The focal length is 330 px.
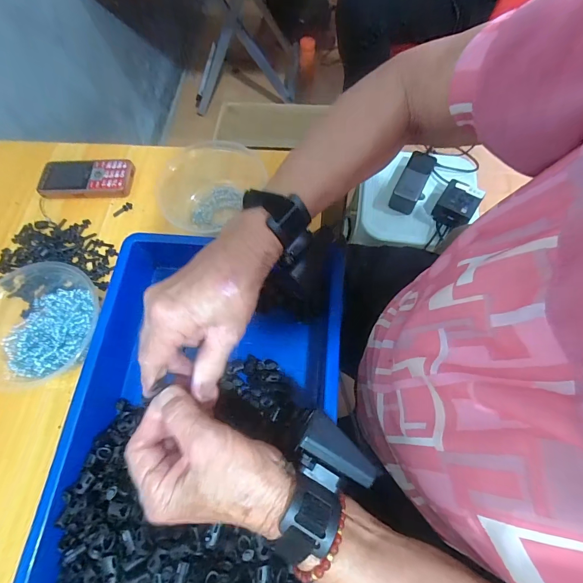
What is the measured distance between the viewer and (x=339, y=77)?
4.435ft

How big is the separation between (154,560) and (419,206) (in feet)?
2.396

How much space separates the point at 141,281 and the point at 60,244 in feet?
0.478

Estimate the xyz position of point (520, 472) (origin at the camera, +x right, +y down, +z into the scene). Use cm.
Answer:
(13.0, 10.2, 18.8)

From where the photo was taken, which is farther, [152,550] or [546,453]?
[152,550]

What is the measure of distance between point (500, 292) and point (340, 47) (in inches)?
29.85

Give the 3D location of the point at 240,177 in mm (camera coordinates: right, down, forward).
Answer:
(-69, -156, 454)

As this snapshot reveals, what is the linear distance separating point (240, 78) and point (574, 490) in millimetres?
1576

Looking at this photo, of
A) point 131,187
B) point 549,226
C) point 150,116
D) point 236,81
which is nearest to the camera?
point 549,226

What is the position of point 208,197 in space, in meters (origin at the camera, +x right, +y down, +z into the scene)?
(-0.116, -0.130, 0.463)

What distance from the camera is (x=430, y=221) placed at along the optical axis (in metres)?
0.713

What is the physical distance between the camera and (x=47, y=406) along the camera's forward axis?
376mm

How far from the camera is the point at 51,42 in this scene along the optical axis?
75.8cm

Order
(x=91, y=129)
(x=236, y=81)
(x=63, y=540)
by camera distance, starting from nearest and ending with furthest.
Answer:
(x=63, y=540) → (x=91, y=129) → (x=236, y=81)

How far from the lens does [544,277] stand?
19.3 cm

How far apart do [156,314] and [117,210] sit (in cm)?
30.0

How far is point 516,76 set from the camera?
0.680ft

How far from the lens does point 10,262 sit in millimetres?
439

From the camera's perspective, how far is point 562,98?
0.622 feet

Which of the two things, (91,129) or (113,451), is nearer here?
(113,451)

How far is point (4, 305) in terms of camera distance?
41.4cm

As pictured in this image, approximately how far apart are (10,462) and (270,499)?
0.315m

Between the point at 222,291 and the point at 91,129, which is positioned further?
the point at 91,129
